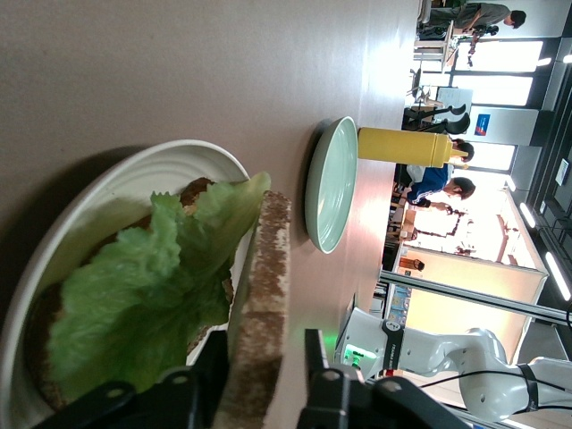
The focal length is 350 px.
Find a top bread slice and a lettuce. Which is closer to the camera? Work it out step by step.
Top bread slice: pixel (258, 313), depth ~ 12.7 cm
Lettuce: pixel (147, 286), depth ~ 15.8 cm
Compare the depths: 12.7 < 15.8
Answer: top bread slice
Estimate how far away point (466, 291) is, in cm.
142.9
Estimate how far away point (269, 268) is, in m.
0.147
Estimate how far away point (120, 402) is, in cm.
10.3
